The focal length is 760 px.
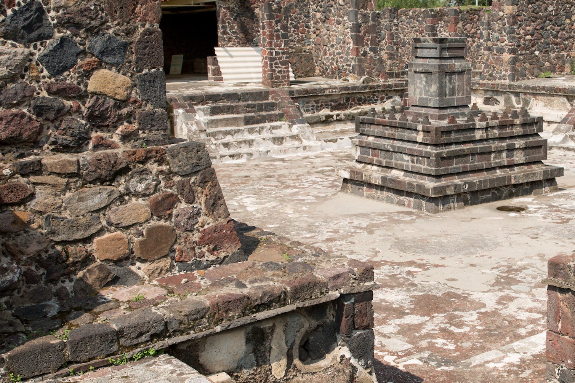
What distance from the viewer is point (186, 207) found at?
157 inches

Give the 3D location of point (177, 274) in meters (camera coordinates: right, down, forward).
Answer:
(-0.56, 0.42, 3.90)

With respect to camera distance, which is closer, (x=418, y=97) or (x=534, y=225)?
(x=534, y=225)

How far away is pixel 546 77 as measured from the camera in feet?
61.9

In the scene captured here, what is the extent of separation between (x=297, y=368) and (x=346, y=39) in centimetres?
1692

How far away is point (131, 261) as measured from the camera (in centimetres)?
386

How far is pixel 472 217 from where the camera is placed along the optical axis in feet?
28.5

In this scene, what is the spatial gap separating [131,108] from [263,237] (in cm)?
115

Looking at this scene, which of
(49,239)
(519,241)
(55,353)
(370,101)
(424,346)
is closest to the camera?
(55,353)

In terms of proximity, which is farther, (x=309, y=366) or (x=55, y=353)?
(x=309, y=366)

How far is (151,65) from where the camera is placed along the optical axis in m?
3.87

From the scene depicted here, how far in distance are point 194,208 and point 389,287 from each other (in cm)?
268

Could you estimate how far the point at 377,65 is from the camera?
19.5 m

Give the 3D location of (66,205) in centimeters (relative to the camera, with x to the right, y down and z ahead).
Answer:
(-104, 7, 368)

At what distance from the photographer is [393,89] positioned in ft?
58.4

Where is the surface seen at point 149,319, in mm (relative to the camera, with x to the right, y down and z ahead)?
(-580, 541, 3245)

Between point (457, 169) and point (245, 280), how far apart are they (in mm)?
6118

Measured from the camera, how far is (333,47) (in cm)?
2064

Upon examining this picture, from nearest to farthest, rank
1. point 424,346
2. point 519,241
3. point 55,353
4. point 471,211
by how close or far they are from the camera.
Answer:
1. point 55,353
2. point 424,346
3. point 519,241
4. point 471,211

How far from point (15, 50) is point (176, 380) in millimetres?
1650

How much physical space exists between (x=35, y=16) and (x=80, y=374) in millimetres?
1606

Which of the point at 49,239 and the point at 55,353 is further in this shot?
the point at 49,239

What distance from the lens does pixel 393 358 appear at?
15.9 feet
